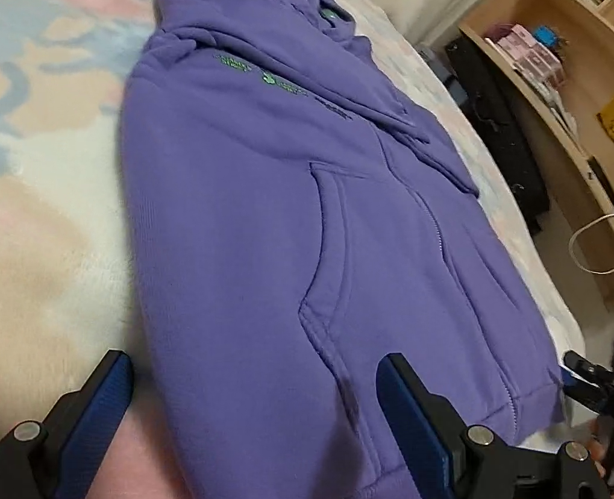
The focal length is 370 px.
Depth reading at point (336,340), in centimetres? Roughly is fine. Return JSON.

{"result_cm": 15}

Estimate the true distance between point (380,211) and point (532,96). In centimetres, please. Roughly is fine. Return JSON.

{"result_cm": 120}

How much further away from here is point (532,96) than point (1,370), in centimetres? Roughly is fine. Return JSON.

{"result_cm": 96}

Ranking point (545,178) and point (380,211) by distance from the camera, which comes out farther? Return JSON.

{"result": "point (545,178)"}

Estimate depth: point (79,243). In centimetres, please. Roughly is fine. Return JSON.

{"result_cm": 12}

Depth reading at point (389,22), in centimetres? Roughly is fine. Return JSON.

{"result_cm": 113}

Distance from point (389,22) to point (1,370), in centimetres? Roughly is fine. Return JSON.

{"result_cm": 141}

